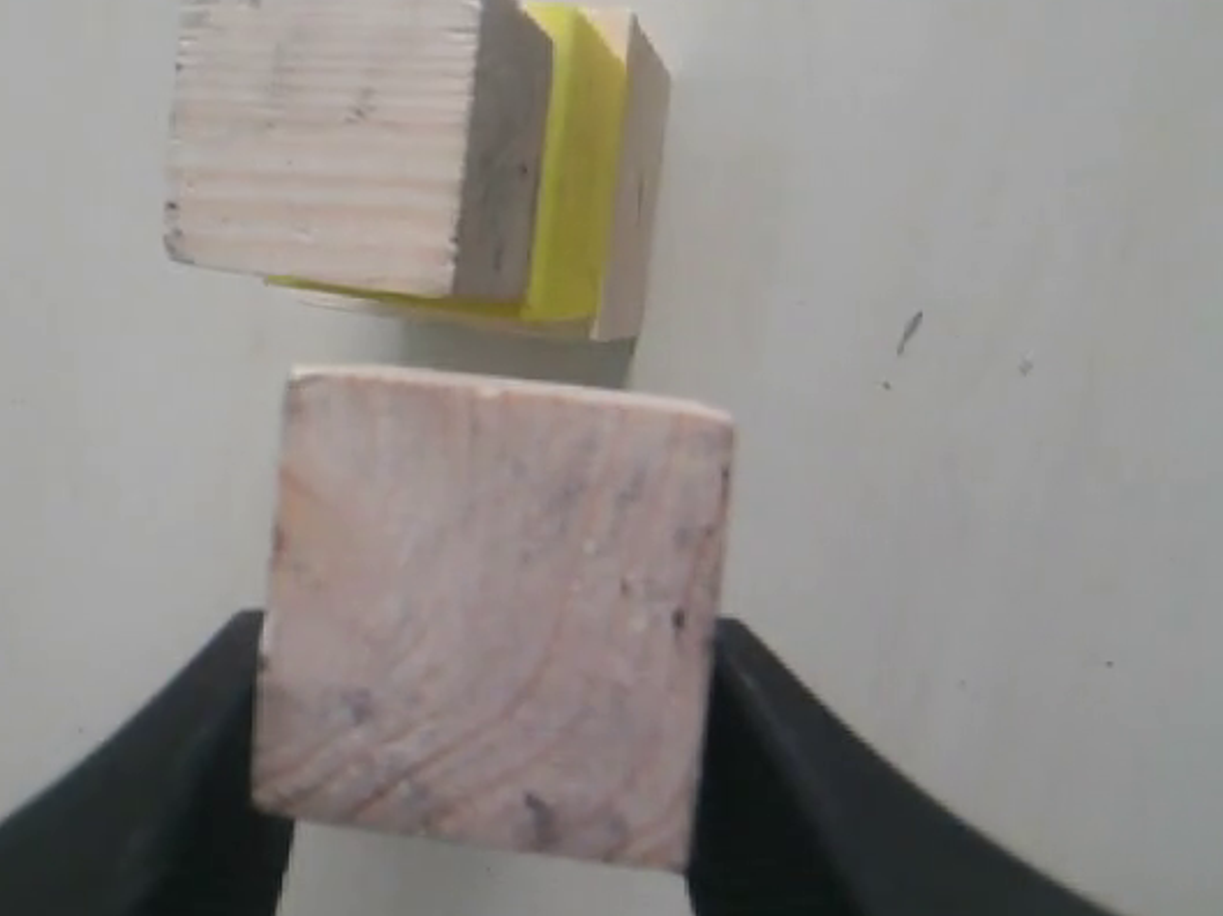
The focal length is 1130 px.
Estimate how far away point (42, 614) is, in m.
0.420
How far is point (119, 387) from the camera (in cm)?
40.5
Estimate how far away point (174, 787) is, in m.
0.083
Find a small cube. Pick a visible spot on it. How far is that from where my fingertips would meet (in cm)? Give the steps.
Where the fingertips would meet: pixel (501, 698), depth ≈ 12.0 cm
Small cube: pixel (498, 567), depth ≈ 9.8 cm
Ahead = object depth - fingertip depth = 9.8 - 12.0 = -2.2 cm
Right of the fingertips ≈ -0.1 cm
Down from the fingertips ≈ -1.7 cm
Total distance = √(ahead² + right² + down²) = √((-2.2)² + (-0.1)² + (-1.7)²) = 2.8 cm
